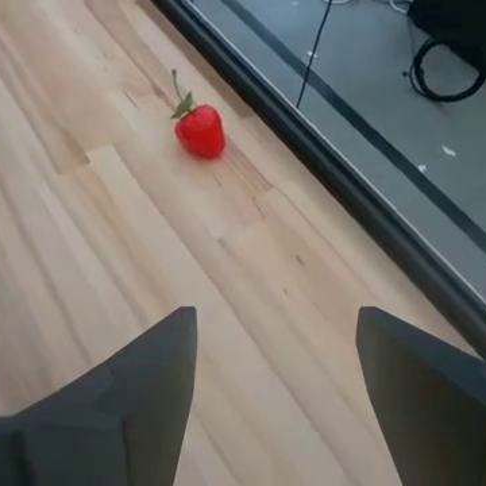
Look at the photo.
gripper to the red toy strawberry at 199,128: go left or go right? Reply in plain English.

Measured against the claw, the red toy strawberry at 199,128 lies left.

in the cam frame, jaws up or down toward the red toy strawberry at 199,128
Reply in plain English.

In my own camera frame, to point at the red toy strawberry at 199,128 I have to go up.

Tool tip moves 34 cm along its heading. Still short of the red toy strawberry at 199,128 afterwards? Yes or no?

no

